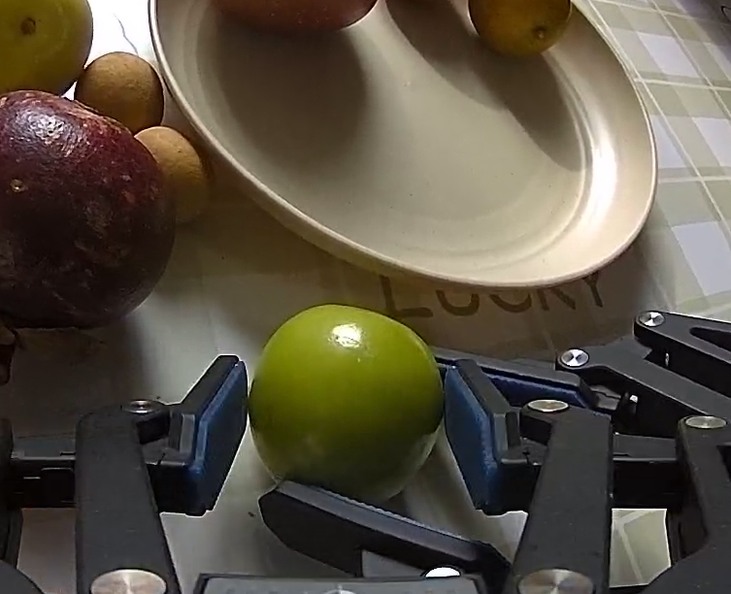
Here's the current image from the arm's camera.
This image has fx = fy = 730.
Find the distance between the beige oval plate at column 590, row 218 and the camera.
around 25.6 cm
Is it the round glossy green fruit at column 348, row 403 or pixel column 395, row 70 that's farther from the camera?
pixel column 395, row 70
Find which of the dark purple mangosteen at column 47, row 211 and pixel column 551, row 255 lies farther from the camera.
pixel column 551, row 255
i need the depth for pixel column 207, row 93
around 22.4 cm
depth of pixel column 636, row 144
around 27.1 cm
Estimate how far from the lens pixel column 618, row 92 is.
around 28.6 cm
Distance of pixel column 11, row 293 from camera < 6 cm? True or false?
false
How far is the round glossy green fruit at column 348, row 403 to the beige oval plate at column 590, row 218?
around 14.8 cm
